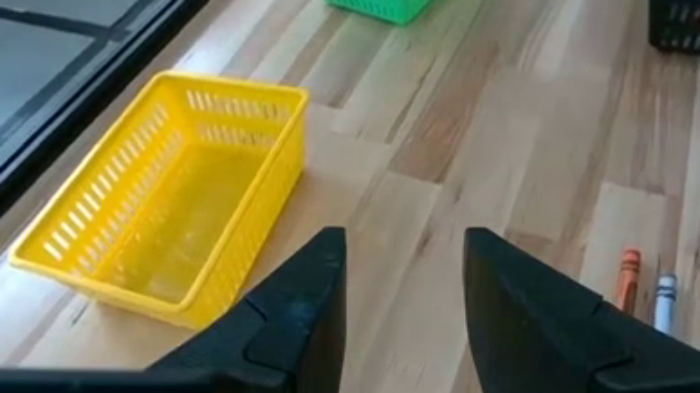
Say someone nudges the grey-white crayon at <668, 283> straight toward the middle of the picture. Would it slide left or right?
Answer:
Left
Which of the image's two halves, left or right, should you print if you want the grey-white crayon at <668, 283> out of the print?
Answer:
Left
